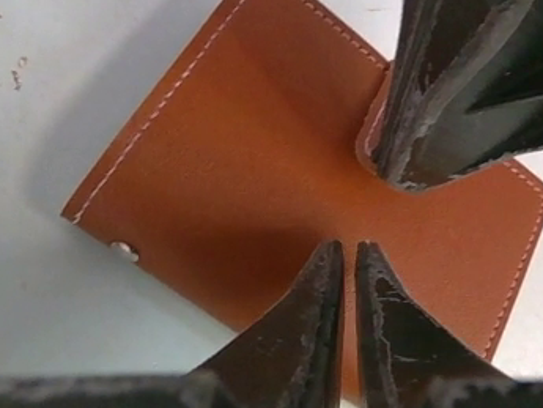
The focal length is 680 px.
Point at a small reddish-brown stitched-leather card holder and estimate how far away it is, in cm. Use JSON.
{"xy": [229, 181], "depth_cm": 15.8}
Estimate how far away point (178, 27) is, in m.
0.175
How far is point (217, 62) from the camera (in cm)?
16.2
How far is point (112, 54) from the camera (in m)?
0.165
